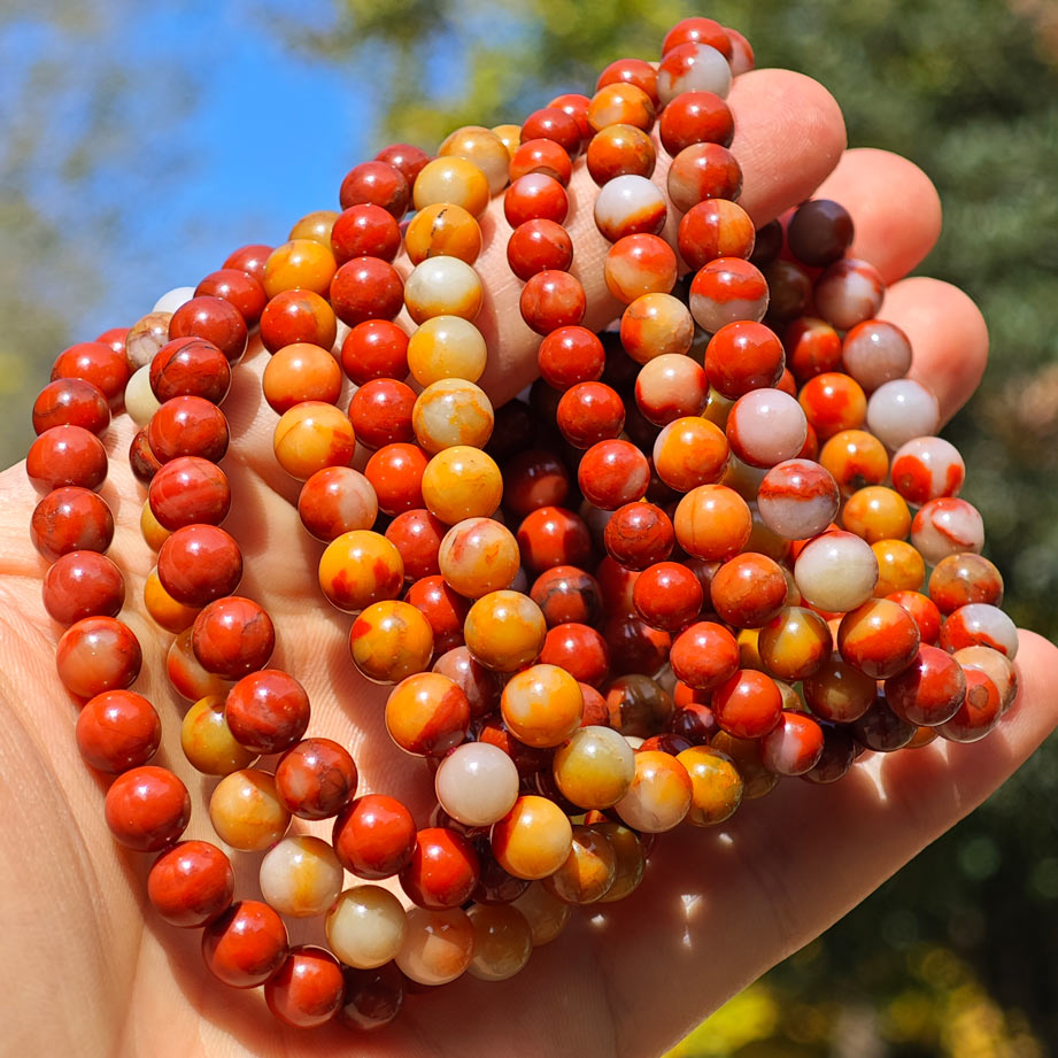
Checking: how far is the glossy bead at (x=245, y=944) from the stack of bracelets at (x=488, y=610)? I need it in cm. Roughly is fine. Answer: ~4 cm
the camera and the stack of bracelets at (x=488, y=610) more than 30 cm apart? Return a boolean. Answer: false
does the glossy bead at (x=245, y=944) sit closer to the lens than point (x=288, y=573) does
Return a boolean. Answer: true
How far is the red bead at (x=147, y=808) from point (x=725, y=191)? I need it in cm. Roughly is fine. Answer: ~9 cm
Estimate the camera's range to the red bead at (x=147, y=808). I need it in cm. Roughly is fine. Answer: ~17 cm
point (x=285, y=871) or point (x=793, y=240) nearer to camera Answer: point (x=285, y=871)
